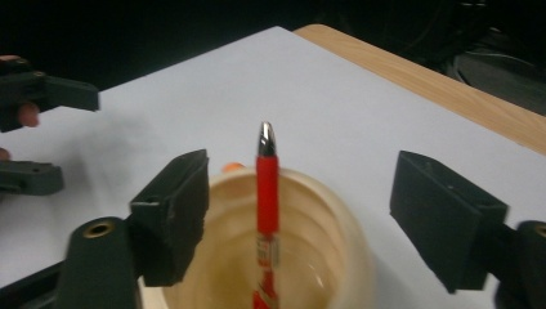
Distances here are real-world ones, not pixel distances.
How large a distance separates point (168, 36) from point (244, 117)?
1.370ft

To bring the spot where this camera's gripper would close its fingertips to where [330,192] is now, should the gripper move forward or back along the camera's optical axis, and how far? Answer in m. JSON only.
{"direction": "forward", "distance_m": 0.023}

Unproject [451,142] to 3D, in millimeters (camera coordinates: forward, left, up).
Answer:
(285, -183, 12)

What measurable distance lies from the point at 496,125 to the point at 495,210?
33.9cm

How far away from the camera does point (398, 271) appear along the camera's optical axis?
7.94 inches

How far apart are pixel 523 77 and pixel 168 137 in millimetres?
1830

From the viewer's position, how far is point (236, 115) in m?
0.338

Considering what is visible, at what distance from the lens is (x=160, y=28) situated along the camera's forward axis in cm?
60.8

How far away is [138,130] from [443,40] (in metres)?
1.539

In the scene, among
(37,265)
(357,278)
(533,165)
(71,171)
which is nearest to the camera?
(357,278)

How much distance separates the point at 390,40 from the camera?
54.30 inches

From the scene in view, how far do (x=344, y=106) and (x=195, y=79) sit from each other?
0.705ft

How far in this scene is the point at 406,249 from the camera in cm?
21.2

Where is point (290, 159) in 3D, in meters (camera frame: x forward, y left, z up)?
(0.284, -0.018, -0.005)

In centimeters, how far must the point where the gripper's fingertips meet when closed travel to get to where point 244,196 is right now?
5.6

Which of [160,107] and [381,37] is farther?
[381,37]

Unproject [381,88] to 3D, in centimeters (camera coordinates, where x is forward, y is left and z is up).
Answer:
(35.7, -13.9, 8.4)

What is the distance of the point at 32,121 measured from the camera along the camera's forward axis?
24.3cm

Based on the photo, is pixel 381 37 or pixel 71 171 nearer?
pixel 71 171

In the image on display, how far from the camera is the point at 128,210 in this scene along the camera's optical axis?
0.253m

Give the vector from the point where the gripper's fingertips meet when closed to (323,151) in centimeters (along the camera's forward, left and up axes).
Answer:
(17.6, -4.4, 1.0)

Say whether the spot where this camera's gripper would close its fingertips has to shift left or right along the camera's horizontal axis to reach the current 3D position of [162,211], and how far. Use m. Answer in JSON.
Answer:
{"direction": "left", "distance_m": 0.034}

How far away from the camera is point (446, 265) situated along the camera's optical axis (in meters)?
0.076

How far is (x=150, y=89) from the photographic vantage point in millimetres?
393

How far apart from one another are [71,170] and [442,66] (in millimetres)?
1748

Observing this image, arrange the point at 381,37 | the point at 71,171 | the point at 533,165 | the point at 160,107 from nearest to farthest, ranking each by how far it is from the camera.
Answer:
the point at 533,165
the point at 71,171
the point at 160,107
the point at 381,37

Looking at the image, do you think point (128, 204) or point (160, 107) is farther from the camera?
point (160, 107)
